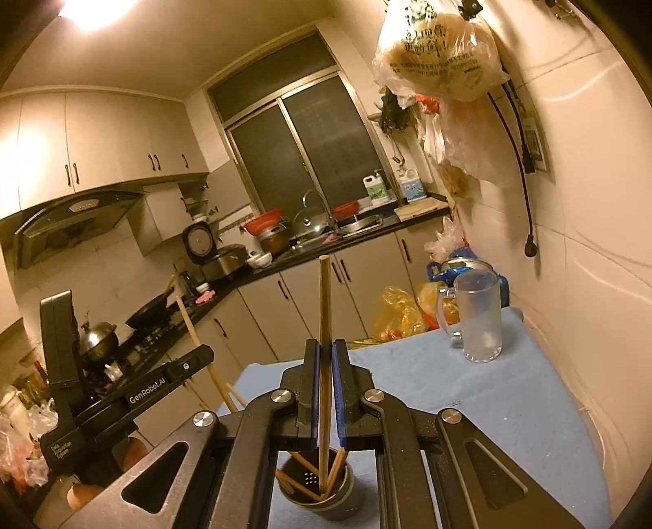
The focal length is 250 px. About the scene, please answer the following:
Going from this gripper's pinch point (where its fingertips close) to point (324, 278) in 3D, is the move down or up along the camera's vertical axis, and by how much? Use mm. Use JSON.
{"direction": "up", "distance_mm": 38}

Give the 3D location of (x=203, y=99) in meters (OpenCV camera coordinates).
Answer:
(-1.062, -1.657, 1.646)

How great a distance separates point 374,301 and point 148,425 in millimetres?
1392

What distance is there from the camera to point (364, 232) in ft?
4.587

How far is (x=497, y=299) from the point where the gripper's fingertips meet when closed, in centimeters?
34.1

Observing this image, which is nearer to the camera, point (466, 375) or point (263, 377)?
point (466, 375)

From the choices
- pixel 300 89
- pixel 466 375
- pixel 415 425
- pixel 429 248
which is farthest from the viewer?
pixel 300 89

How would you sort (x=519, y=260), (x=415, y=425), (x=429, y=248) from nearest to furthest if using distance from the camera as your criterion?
(x=415, y=425), (x=519, y=260), (x=429, y=248)

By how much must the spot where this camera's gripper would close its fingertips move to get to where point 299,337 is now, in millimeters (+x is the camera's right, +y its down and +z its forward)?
(-148, 361, 1603)

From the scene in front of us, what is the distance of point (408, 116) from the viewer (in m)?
1.076

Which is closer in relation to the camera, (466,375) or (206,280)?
(466,375)

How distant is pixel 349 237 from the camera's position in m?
1.421

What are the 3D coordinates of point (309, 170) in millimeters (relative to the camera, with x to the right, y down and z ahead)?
(-92, -887, 1864)

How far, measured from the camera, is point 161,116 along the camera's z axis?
139.4 centimetres

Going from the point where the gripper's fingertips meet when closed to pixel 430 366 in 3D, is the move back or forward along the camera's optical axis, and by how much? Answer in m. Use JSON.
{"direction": "forward", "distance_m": 0.292}

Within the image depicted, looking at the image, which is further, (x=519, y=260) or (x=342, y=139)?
(x=342, y=139)

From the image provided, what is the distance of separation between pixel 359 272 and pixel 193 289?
1.224 meters

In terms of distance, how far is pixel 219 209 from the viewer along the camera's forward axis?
2.024 m

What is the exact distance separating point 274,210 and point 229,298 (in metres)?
0.722

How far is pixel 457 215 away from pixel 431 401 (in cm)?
103.1

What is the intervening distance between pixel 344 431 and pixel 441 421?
0.100ft

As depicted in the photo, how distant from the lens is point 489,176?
0.424m

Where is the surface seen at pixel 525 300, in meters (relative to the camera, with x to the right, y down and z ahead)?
(0.618, 0.057, 0.567)

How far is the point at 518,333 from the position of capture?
1.213 ft

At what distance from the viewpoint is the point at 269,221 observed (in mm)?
1790

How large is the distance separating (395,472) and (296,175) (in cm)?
207.7

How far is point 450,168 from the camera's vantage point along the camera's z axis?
0.789 metres
